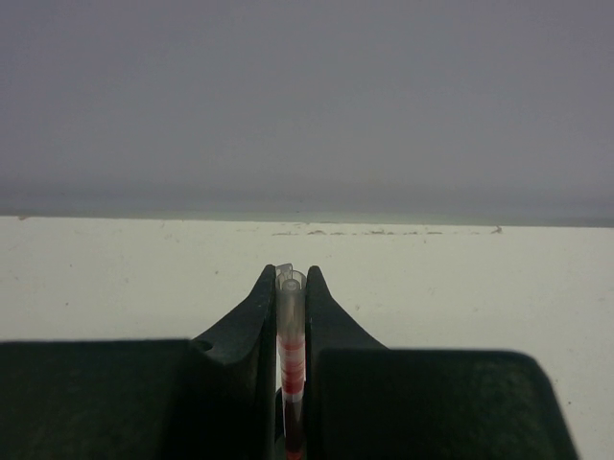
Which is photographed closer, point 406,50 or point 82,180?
point 406,50

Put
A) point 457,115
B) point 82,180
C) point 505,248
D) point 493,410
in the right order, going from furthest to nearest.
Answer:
1. point 505,248
2. point 82,180
3. point 457,115
4. point 493,410

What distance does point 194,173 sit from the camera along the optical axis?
1.382 ft

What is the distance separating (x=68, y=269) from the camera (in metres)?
0.38

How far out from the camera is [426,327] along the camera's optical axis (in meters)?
0.37

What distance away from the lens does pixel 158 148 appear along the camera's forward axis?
0.39 metres

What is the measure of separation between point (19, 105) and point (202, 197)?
192mm

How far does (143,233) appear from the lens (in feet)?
1.37

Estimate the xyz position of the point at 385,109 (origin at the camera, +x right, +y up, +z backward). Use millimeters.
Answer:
(73, 125, -378)

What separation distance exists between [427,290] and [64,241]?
395 millimetres

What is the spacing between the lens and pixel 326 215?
47.4cm

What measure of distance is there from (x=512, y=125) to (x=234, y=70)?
29.8 centimetres

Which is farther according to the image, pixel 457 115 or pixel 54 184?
pixel 54 184

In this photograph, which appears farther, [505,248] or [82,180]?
[505,248]

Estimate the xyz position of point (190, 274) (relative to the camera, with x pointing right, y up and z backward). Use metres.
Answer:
(-0.127, -0.043, -0.388)

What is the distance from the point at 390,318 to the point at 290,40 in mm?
276

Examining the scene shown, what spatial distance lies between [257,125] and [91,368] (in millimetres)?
370

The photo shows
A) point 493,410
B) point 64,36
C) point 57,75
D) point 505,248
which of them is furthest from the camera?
point 505,248

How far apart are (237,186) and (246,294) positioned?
134 mm

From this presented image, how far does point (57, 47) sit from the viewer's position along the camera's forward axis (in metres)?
0.31

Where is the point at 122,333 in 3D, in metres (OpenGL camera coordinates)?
(-0.174, -0.092, -0.338)

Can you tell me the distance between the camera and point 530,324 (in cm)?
38.6

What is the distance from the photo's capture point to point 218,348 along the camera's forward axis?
0.07 metres
